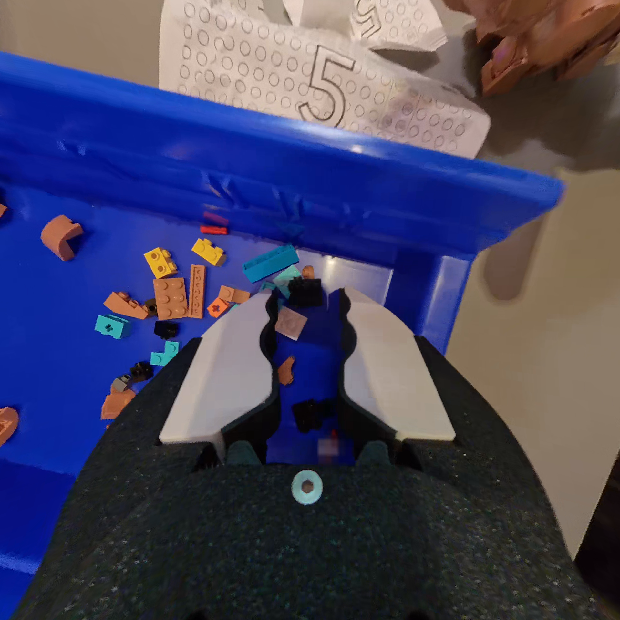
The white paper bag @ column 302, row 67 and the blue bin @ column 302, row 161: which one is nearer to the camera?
It's the blue bin.

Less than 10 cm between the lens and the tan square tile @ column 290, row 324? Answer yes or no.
No

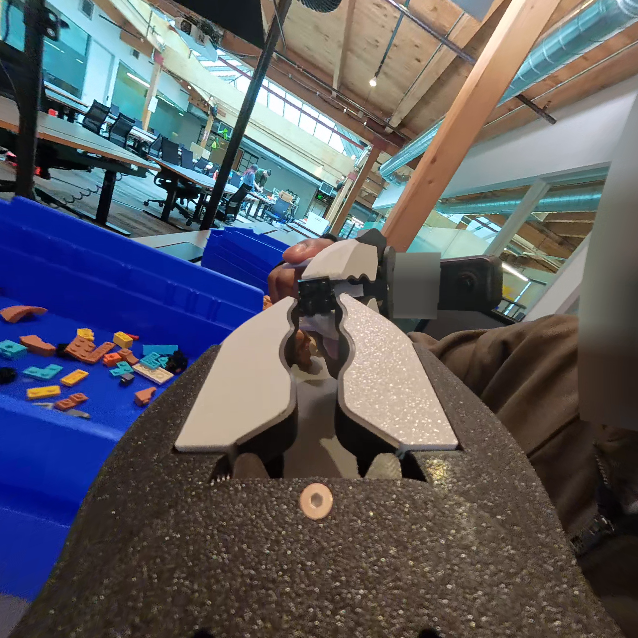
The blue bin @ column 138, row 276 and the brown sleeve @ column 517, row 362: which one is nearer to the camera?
It's the blue bin.

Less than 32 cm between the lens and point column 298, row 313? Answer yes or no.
Yes

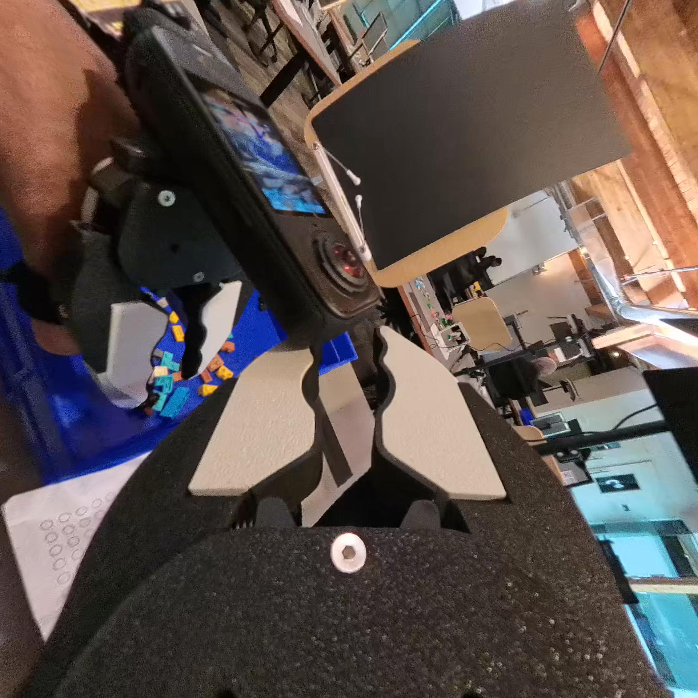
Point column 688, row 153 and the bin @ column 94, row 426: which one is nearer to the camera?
It's the bin @ column 94, row 426.

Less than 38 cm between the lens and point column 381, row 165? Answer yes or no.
No

